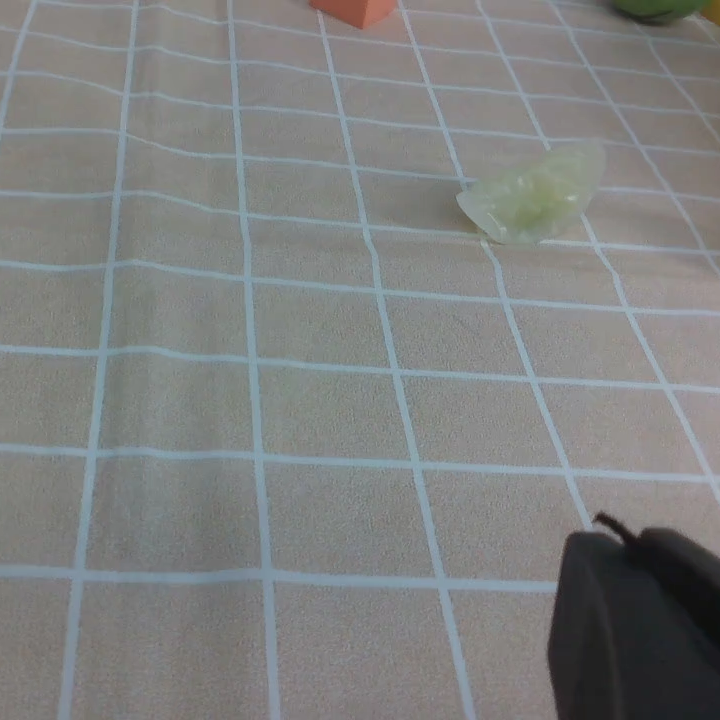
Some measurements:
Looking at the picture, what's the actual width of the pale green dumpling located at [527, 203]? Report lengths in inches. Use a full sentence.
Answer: The real width of the pale green dumpling located at [527, 203] is roughly 1.3 in.
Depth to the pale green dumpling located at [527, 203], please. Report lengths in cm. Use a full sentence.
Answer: Relative to the camera, the pale green dumpling located at [527, 203] sits at a depth of 37.0 cm.
